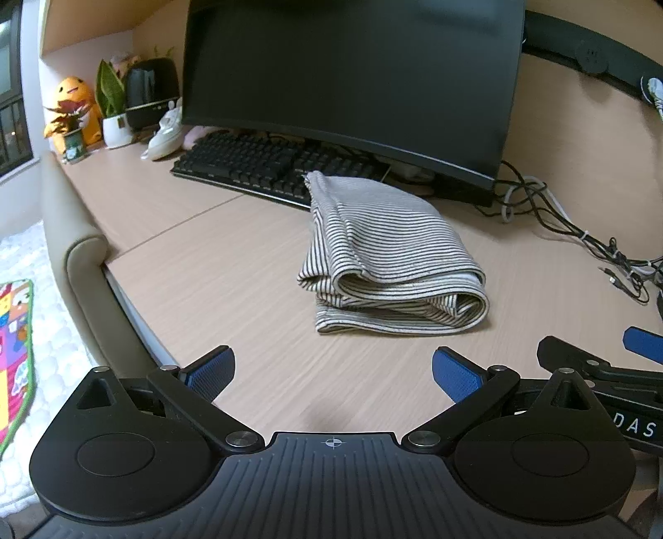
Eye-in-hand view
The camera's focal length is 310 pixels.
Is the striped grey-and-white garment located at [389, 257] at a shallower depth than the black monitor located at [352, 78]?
yes

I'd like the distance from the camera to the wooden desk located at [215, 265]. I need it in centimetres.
34

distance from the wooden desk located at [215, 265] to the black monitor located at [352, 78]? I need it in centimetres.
31

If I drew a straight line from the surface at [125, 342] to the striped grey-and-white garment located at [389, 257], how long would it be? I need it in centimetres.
41

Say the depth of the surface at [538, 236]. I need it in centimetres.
43

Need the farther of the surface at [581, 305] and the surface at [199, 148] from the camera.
surface at [199, 148]

